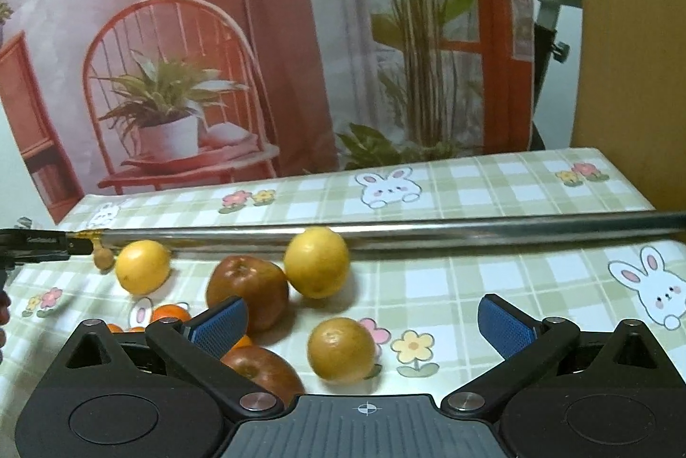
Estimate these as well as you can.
Does the lemon at (316, 263) have a width larger than 0.12 m? True or false?
False.

Would a ruler show the yellow-brown orange at (342, 349) as wider than 0.02 m? True or false?
True.

Of the lemon at (316, 263) and the red apple at (263, 372), which has the smaller depth?
The red apple.

The yellow-brown orange at (342, 349) and the long steel pole at (474, 232): distance? I need it in meters.
Around 0.164 m.

If I'm looking through this camera, how far away is the yellow-brown orange at (342, 349)? I need it in meters.
Around 0.212 m.

